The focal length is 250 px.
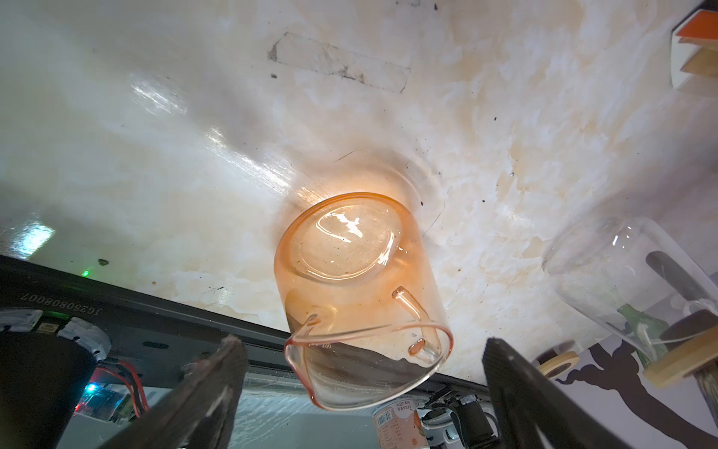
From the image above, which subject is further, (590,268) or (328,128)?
(590,268)

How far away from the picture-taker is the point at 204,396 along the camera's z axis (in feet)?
0.24

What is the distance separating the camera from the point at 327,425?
0.40 metres

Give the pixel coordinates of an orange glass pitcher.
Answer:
(357, 280)

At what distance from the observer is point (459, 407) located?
1.598 feet

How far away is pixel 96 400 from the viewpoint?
13.3 centimetres

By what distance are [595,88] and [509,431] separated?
204mm

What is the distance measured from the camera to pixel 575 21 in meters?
0.14

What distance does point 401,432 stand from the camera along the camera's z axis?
37.7 cm

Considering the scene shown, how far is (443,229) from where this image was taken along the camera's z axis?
8.32 inches

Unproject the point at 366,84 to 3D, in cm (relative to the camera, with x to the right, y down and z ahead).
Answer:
(0.2, -6.3, 13.0)

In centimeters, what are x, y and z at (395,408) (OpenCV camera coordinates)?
(5.1, 28.9, 40.0)

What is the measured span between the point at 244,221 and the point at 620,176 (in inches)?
13.00

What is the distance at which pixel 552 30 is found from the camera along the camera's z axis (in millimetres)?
140

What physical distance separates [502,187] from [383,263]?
0.363 feet

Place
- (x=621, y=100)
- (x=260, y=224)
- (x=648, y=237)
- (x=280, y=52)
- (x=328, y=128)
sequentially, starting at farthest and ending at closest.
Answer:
(x=648, y=237), (x=621, y=100), (x=260, y=224), (x=328, y=128), (x=280, y=52)

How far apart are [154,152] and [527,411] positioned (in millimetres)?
176

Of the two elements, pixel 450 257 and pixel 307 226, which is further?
pixel 450 257
